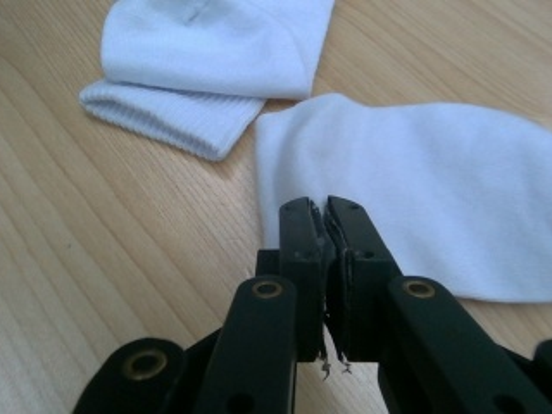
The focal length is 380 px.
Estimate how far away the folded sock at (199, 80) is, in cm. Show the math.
Actual span ~ 8.7 cm
Edges: (106, 80), (313, 80)
Span in the image = 313 - 106 = 207 px
Distance from the camera = focal length * actual span / span in the image = 380 * 8.7 / 207 = 16.0 cm
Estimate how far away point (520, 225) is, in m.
0.122
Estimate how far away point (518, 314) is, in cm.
13.6
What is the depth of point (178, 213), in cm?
14.9
